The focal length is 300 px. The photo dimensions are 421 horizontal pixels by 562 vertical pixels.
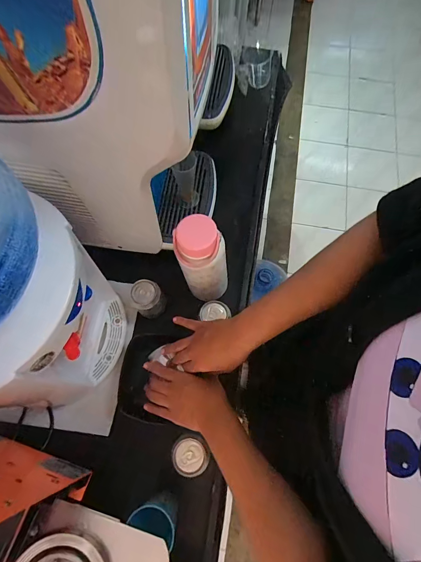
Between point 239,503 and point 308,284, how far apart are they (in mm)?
293

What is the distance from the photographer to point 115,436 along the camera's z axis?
63.4 centimetres

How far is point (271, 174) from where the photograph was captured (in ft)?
5.405

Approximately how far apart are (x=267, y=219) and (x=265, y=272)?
579 mm

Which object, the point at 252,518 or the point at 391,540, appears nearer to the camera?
the point at 391,540

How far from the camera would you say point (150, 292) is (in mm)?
618

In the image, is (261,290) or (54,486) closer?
(54,486)

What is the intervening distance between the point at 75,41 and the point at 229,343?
38.8 centimetres

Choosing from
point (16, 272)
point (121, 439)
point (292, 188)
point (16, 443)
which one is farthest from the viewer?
point (292, 188)

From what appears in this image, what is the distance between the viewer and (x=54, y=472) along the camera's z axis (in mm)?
463

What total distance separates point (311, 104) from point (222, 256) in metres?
1.865

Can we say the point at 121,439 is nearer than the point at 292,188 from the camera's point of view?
Yes

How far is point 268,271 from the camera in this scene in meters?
1.073

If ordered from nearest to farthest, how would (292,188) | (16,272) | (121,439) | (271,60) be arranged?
(16,272)
(121,439)
(271,60)
(292,188)

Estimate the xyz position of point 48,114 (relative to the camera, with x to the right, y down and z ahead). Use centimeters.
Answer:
(-17.9, -18.5, 33.5)

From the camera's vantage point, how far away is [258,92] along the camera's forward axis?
87.1 centimetres

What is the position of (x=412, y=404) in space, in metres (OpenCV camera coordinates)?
(0.131, 0.080, 0.196)

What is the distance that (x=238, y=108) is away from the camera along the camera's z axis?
860 millimetres

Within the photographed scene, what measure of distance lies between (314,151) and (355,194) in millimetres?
349

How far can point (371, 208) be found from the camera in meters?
1.708

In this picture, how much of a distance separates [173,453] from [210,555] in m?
0.217

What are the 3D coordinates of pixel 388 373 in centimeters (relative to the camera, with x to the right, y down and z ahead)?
(13.0, 6.7, 22.0)

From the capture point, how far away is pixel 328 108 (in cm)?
190.1
